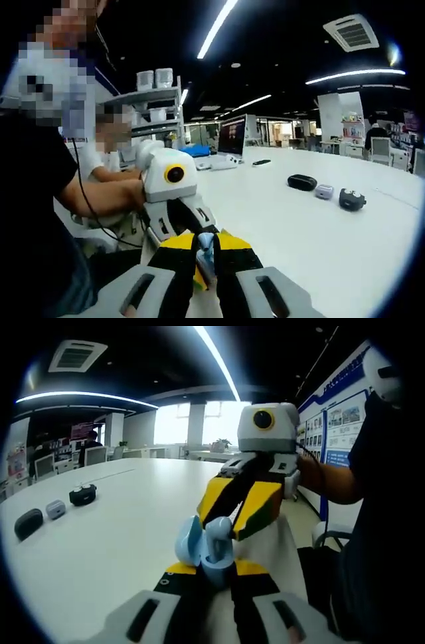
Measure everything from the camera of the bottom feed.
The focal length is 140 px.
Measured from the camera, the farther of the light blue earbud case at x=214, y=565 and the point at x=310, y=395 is the point at x=310, y=395.
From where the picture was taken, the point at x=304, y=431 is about 2.8 m away.
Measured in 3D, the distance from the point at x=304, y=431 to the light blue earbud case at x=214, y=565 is 4.0 m.
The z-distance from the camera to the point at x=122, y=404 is 3.7 m.
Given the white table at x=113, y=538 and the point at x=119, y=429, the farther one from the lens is the point at x=119, y=429.
